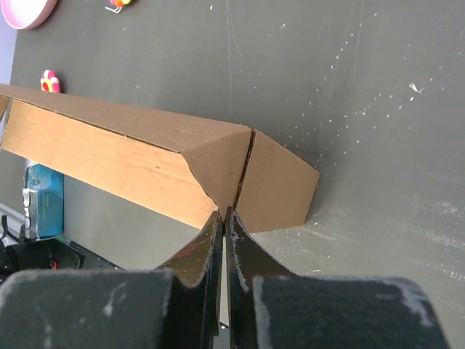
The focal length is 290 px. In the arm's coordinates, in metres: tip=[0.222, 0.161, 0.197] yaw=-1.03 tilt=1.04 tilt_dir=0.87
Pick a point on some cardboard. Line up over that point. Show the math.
Cardboard: pixel (257, 179)
Going straight down, the gripper lands at: (286, 210)
Offset right in the image ≈ -0.001 m
Offset up in the image ≈ 0.022 m
Image right, in the arm's axes = (cos(yaw), sin(yaw)) = (cos(-1.03), sin(-1.03)) = (0.515, -0.857)
Image up, in the arm's axes = (-sin(yaw), cos(yaw)) = (0.857, 0.515)
Move = offset right · image right + offset up · image up = -0.001 · (0.515, -0.857) + 0.022 · (0.857, 0.515) = (0.018, 0.012) m
Target = tip + move = (0.222, 0.161) + (0.018, 0.012) = (0.240, 0.173) m
Length of the move = √(0.018² + 0.012²) = 0.022 m
Lined up already (within 0.02 m)? 0.022 ≥ 0.02, so no
